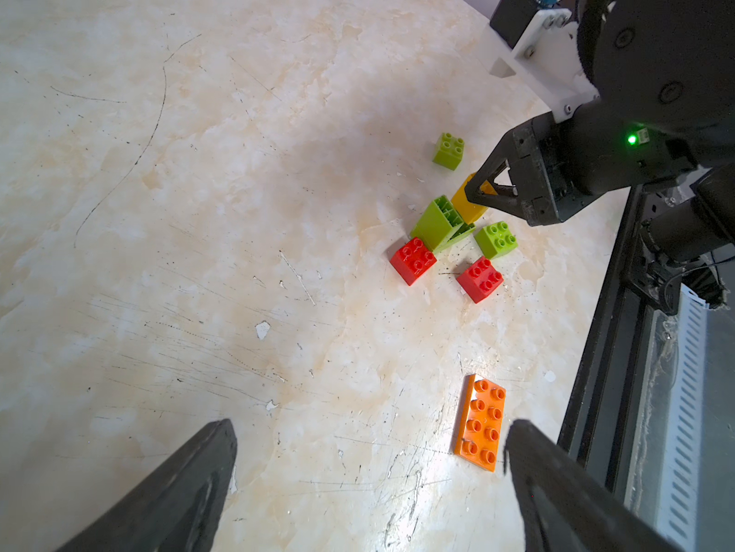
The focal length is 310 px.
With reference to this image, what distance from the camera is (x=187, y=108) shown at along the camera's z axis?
31.7cm

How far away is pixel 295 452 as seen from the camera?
227mm

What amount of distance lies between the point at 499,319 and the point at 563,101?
0.620 feet

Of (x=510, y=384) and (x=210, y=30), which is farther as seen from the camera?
(x=210, y=30)

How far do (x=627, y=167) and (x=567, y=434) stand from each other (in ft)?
0.74

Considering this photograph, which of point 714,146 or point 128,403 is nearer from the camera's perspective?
point 714,146

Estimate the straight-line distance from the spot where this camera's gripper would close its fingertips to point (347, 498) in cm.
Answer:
16.3

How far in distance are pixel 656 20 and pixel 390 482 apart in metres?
0.28

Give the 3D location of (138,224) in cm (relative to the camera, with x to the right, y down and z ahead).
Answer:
(-19.5, -4.2, 25.9)

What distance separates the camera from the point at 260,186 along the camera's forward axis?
304mm

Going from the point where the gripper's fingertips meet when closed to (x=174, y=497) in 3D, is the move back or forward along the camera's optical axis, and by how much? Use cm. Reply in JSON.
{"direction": "back", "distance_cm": 2.7}

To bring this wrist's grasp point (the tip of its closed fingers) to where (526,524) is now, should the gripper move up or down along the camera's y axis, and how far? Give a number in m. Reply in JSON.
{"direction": "down", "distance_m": 0.018}

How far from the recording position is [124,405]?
0.694 ft

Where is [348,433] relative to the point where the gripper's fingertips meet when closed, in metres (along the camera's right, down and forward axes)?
(-0.014, 0.066, 0.144)

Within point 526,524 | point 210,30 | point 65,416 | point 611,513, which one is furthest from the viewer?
point 210,30

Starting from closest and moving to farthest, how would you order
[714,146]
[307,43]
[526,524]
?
1. [526,524]
2. [714,146]
3. [307,43]

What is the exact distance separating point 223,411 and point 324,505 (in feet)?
0.31

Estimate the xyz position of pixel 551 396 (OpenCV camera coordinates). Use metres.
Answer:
(0.175, 0.107, 0.299)

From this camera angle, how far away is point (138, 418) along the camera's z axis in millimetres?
211

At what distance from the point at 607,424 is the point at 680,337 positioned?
16.7 centimetres

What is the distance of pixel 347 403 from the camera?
0.816 ft

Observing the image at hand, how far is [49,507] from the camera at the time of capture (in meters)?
0.18

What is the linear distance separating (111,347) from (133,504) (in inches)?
8.27

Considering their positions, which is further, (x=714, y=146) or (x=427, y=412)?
(x=427, y=412)

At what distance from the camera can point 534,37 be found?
199mm

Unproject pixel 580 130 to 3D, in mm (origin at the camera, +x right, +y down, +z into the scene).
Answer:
(135, -86, 193)

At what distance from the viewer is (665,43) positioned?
105 mm
